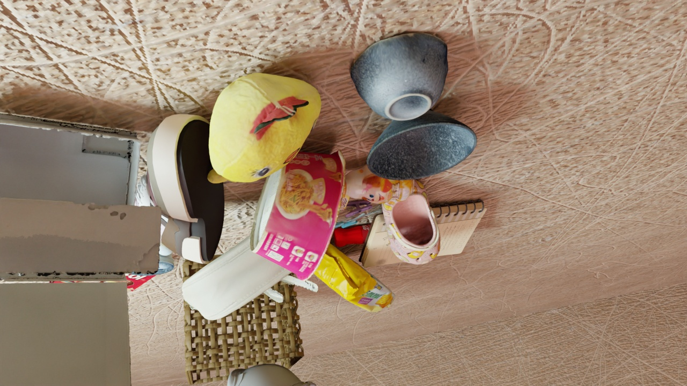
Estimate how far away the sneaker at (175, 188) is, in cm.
61.8
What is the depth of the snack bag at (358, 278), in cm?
99.2
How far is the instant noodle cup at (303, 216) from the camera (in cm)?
64.5
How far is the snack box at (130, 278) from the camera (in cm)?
91.4
